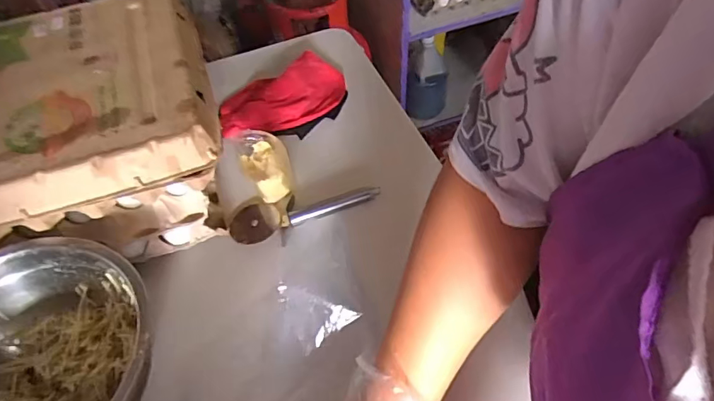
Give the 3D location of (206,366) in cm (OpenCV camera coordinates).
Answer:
(-14.4, 15.9, 45.8)

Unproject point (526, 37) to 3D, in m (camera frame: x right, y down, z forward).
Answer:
(0.093, -0.089, 0.260)

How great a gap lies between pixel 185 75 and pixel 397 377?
0.348 m

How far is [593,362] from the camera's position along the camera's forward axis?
0.563 feet

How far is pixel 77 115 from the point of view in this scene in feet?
1.475

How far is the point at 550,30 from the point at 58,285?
19.08 inches

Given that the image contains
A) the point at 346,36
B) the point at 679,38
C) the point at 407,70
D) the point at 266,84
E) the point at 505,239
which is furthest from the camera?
the point at 407,70

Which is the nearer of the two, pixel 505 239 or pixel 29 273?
pixel 505 239

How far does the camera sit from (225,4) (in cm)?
140.5

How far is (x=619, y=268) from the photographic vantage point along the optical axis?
18.0 cm

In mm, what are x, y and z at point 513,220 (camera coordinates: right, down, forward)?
(101, 13, 308)

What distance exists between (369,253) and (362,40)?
36.16 inches

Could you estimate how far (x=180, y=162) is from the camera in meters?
0.439

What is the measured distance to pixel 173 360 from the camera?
455 millimetres

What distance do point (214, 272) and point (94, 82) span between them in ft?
0.747

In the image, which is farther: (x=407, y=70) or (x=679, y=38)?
(x=407, y=70)

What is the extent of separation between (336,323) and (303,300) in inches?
1.50

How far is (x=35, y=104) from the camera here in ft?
1.524

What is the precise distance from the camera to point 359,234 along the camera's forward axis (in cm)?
54.4

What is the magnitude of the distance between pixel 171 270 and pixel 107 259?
0.090 m

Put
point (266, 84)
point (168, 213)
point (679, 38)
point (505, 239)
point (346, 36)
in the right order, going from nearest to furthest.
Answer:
1. point (679, 38)
2. point (505, 239)
3. point (168, 213)
4. point (266, 84)
5. point (346, 36)

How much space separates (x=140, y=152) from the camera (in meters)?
0.423

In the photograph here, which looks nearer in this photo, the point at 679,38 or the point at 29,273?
the point at 679,38
